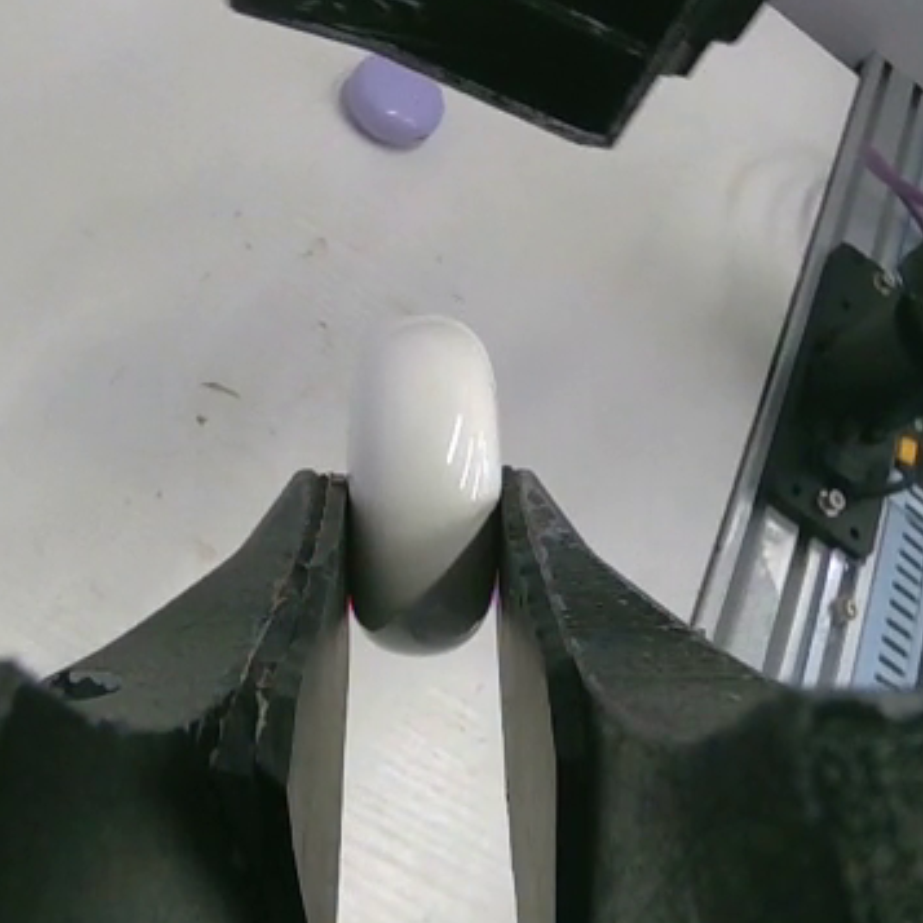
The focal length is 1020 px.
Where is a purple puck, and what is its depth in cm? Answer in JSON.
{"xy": [389, 102], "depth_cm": 49.0}
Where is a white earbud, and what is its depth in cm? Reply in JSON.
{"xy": [422, 438], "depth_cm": 12.9}
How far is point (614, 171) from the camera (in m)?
0.564
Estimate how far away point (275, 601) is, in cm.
9.4
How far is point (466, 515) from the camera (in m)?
0.129
